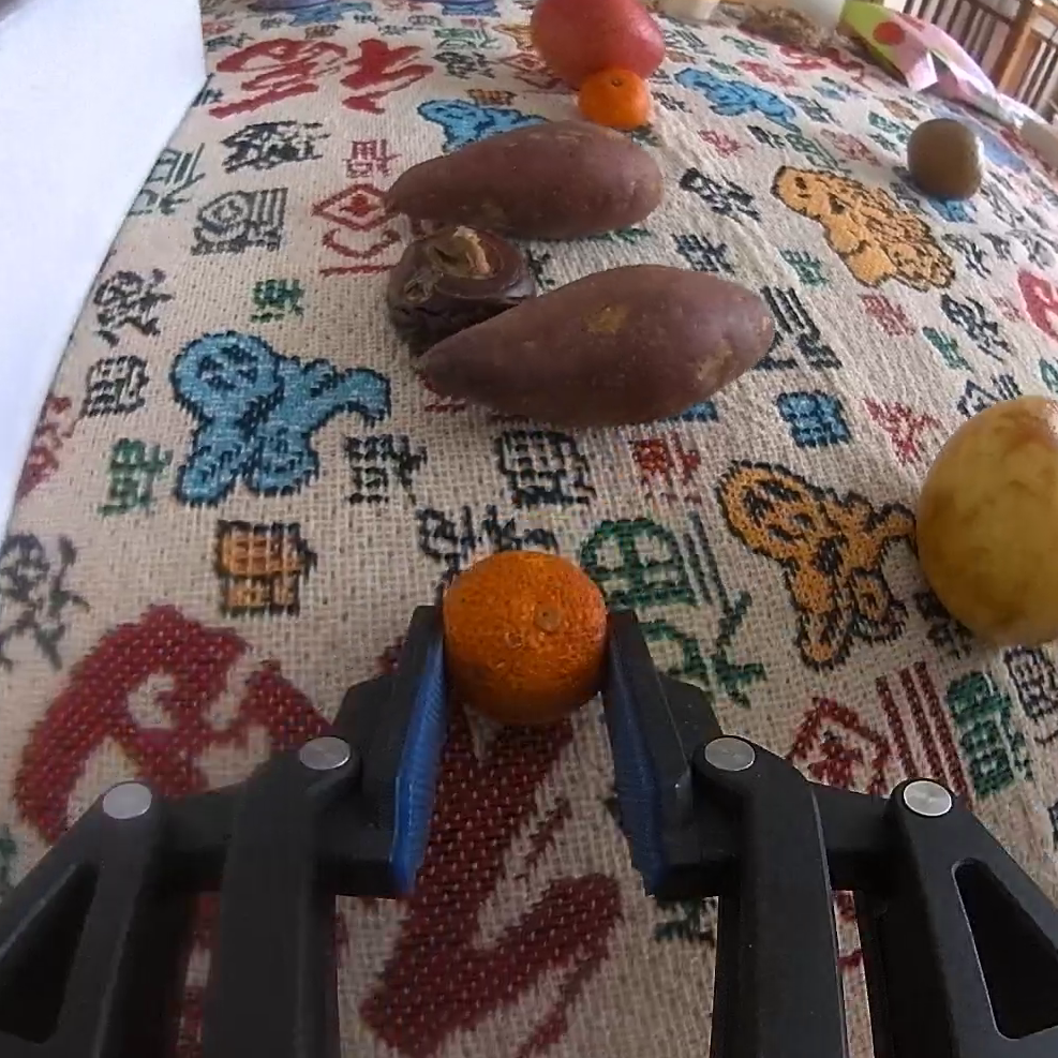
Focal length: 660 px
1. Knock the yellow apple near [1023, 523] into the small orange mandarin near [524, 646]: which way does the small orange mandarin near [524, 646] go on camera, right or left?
left
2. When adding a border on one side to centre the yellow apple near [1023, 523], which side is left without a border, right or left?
left
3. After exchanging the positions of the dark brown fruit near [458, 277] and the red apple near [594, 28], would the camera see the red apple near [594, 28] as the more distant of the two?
no
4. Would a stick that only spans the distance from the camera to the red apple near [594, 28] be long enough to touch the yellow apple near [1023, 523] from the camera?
yes
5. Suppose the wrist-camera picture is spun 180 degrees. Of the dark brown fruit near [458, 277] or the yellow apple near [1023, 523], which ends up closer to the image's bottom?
the dark brown fruit
